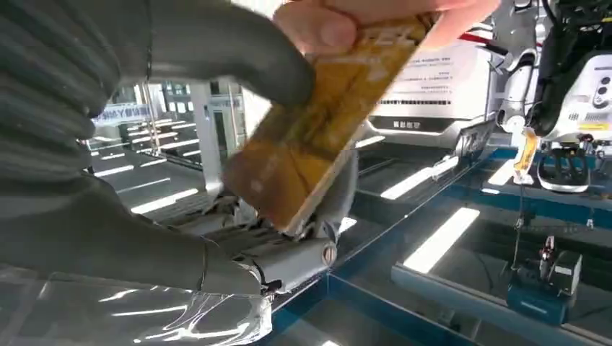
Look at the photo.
Q: How far is pixel (539, 47) from me, looking through this camera (metres)?
A: approx. 1.41 meters
Q: How much distance separates the camera from pixel (381, 126) (metres)?
A: approx. 7.20 meters
Q: Tell me the distance from the viewpoint to pixel (234, 97). Use metres.
A: approx. 2.88 meters
Q: How far apart, point to point, are pixel (234, 97) and pixel (381, 126) (metres)?
A: approx. 4.96 meters
